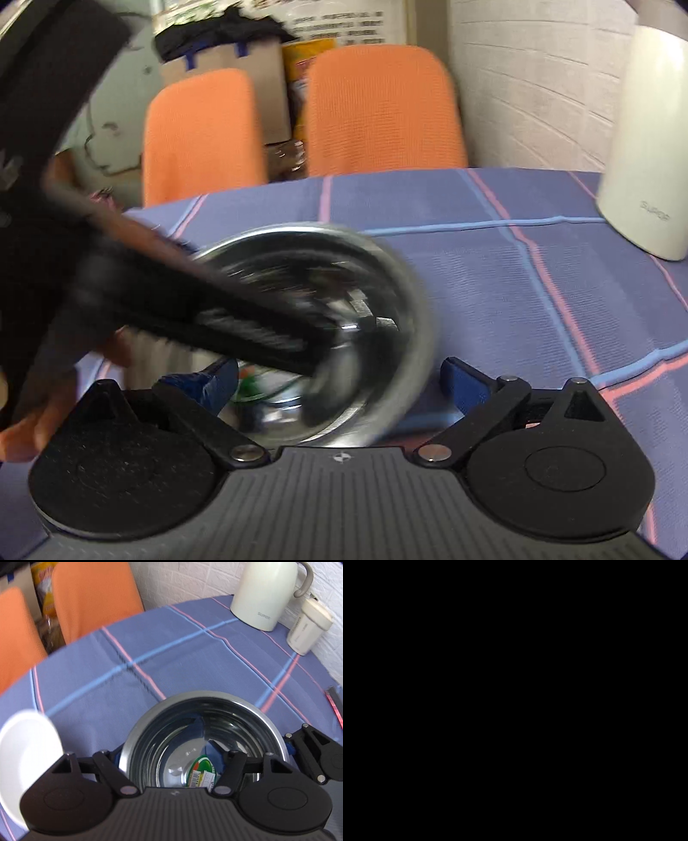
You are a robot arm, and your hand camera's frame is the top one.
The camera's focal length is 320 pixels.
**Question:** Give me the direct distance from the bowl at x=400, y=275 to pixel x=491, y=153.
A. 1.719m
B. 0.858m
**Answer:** B

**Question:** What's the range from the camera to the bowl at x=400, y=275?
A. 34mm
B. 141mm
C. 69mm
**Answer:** B

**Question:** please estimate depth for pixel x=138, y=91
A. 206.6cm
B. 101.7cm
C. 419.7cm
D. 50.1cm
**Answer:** B

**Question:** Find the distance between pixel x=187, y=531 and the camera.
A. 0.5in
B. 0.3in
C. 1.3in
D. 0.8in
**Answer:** C

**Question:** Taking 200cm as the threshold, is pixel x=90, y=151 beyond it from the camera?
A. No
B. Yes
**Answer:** A

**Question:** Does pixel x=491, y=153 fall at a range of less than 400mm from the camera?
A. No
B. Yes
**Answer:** A

